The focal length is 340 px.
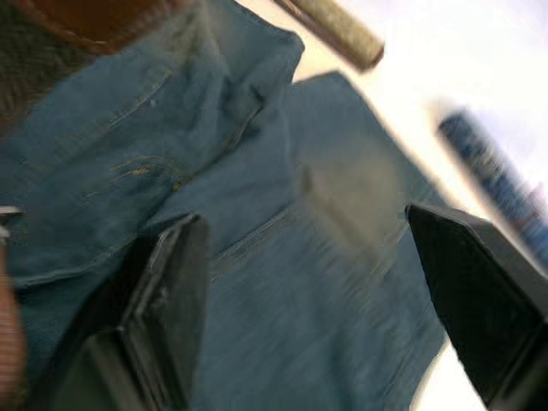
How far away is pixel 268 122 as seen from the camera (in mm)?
282

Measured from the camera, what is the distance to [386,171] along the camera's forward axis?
0.39 m

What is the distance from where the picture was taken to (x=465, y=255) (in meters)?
0.07

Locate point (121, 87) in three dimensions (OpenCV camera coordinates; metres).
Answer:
(-0.115, -0.086, 0.252)

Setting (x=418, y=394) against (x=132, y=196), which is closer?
(x=132, y=196)

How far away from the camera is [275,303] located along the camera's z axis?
0.23 metres

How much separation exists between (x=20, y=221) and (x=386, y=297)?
260 millimetres

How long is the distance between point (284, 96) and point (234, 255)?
0.16 meters

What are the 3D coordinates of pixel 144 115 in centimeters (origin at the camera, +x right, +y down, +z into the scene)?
(-9.4, -6.3, 24.4)

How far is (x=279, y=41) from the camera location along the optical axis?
39.8 cm

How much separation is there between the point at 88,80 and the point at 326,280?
0.757 feet

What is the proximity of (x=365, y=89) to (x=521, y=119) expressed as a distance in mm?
252

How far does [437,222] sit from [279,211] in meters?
0.19

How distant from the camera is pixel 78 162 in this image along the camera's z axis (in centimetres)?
19.9

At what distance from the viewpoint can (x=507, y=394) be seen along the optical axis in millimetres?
62

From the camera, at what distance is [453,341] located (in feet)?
0.25

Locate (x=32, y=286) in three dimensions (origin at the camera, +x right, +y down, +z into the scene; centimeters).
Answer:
(-11.6, 4.1, 16.1)

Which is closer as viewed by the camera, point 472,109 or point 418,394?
point 418,394

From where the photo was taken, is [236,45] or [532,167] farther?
[532,167]

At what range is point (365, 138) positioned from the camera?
398 millimetres

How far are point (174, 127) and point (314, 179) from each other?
134 millimetres

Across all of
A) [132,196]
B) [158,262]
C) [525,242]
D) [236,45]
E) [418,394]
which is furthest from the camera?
[525,242]

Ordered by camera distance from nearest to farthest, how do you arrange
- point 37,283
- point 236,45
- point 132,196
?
point 37,283, point 132,196, point 236,45
